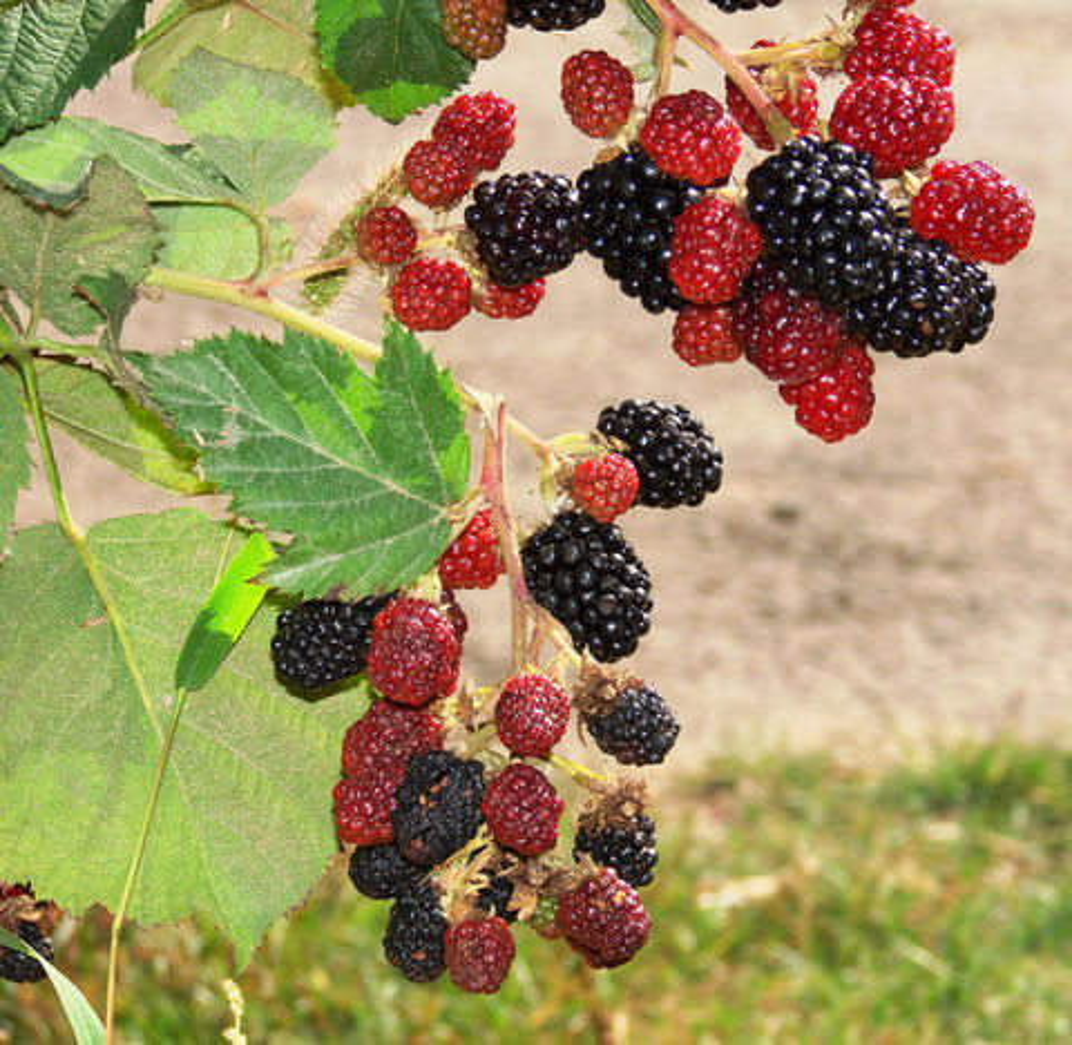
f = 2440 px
Query: Please report the distance between the lens and the green leaf at [324, 449]. (in cm) Reply in plain English.
Result: In camera coordinates, the green leaf at [324, 449] has a depth of 33.3 centimetres.
Query: How far from the camera would you say the ripe black blackberry at [822, 217] is (cm)? Reply in plain English.
Result: The z-distance from the camera to the ripe black blackberry at [822, 217] is 30.5 centimetres.
Query: Report the point-to-point distance between the ripe black blackberry at [822, 217] and the green leaf at [324, 449]. (in cm) Reply in plain English.
Result: The estimated distance from the green leaf at [324, 449] to the ripe black blackberry at [822, 217] is 7.6 centimetres.
Query: In this picture, how far from the camera is the unripe red blackberry at [974, 213] (cm)? Reply in plain English.
Result: The distance from the camera to the unripe red blackberry at [974, 213] is 32.4 centimetres.
Query: If I'm looking through this camera, how far away is the point at [400, 253] (cm)? Reply in plain English.
Result: The point at [400, 253] appears at a camera distance of 35.5 centimetres.
Query: What's the depth of the point at [338, 510] in this frame (cm)? Reply in plain English.
Result: The camera is separated from the point at [338, 510] by 33.3 centimetres.
Query: does the point at [626, 148] exceed 77 centimetres in distance from the camera
Result: no
